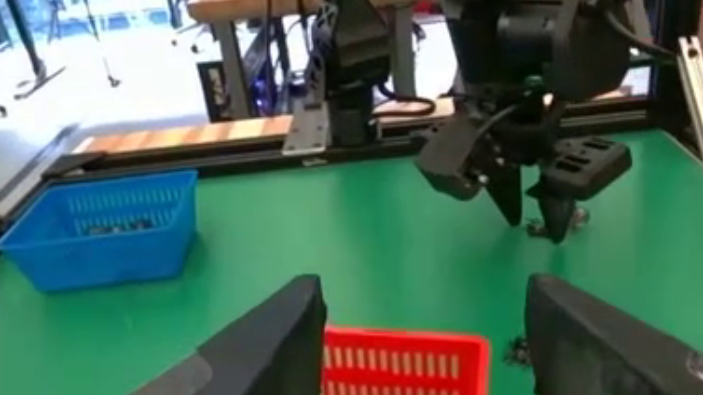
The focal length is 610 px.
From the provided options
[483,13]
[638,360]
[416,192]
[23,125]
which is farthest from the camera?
[23,125]

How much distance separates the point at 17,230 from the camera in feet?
1.778

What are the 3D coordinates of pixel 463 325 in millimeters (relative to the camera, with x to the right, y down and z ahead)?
(82, 93, 437)

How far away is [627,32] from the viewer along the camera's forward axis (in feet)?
1.235

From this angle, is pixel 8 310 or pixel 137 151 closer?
pixel 8 310

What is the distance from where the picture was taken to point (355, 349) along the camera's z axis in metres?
0.360

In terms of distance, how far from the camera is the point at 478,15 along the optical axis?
0.429 m

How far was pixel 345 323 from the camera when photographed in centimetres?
45.6

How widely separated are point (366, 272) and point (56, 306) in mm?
268

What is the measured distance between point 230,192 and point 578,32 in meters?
0.426

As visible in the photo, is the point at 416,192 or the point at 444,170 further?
the point at 416,192

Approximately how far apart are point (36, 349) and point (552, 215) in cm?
42.1

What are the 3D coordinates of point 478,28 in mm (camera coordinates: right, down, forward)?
(91, -121, 432)

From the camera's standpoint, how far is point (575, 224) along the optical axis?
21.10 inches

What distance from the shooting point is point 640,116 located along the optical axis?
27.71 inches

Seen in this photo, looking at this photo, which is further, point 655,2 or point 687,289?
point 655,2

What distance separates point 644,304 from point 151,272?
402 millimetres

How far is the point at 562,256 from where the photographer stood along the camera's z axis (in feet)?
1.636

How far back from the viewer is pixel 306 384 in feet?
0.298

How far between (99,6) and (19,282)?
3.576m

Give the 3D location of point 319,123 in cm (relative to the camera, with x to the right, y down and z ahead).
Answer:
(-4.0, -9.4, 77.2)

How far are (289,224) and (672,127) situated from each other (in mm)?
458

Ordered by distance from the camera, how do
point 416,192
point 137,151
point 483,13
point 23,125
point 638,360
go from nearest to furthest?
point 638,360 < point 483,13 < point 416,192 < point 137,151 < point 23,125
